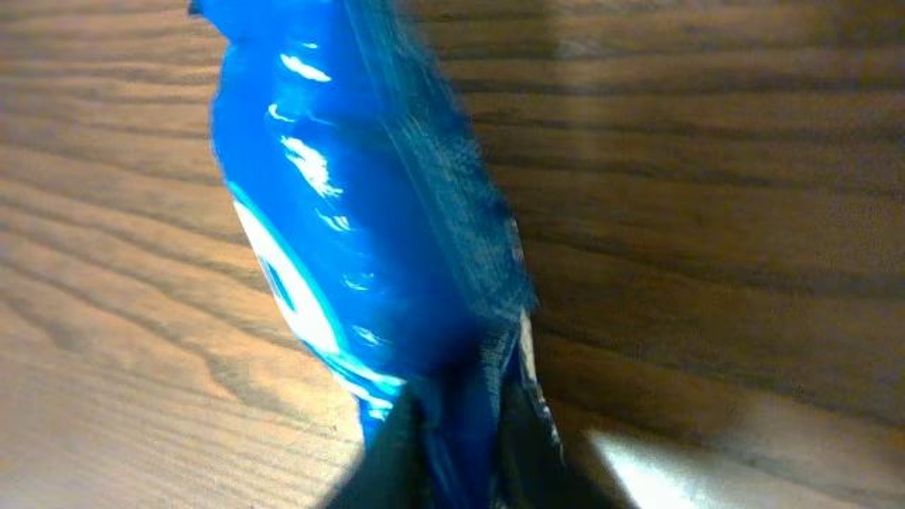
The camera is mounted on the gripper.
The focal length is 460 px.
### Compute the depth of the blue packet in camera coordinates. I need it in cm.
about 7.0 centimeters

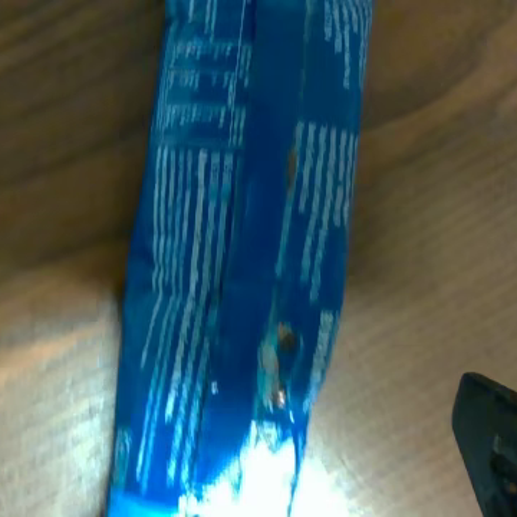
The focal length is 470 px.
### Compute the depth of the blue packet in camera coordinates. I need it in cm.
about 11.0 centimeters

